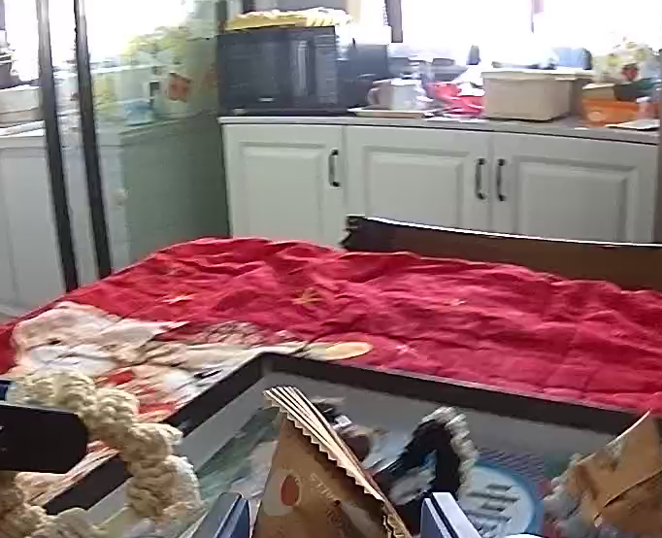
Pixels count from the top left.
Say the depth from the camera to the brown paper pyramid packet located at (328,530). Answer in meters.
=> Approximately 0.132 meters.
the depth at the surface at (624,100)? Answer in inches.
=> 71.2 inches.
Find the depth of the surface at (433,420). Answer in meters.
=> It's roughly 0.346 meters from the lens.
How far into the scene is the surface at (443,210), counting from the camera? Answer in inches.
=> Somewhere near 78.3 inches.
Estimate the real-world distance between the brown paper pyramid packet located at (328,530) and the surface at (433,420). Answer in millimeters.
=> Looks like 221 millimeters.
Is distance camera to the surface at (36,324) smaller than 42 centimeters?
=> No.
